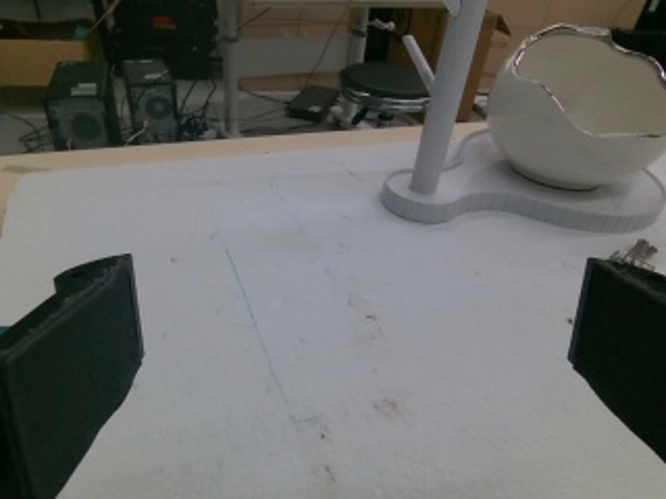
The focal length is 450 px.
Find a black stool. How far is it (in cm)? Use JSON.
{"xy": [381, 86], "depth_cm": 126.1}
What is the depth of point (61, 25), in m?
2.23
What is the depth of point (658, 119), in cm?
34.1
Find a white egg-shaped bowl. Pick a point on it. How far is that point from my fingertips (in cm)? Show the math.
Where the fingertips would meet: pixel (348, 279), depth ≈ 11.4 cm
White egg-shaped bowl: pixel (587, 107), depth ≈ 38.8 cm
Ahead = object depth - fingertip depth = 38.8 - 11.4 = 27.4 cm
Right of the fingertips ≈ 23.0 cm
Down from the fingertips ≈ -13.1 cm
Straight-line distance = sqrt(ahead^2 + right^2 + down^2) = sqrt(27.4^2 + 23.0^2 + (-13.1)^2) = 38.1 cm
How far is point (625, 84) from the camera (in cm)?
36.7
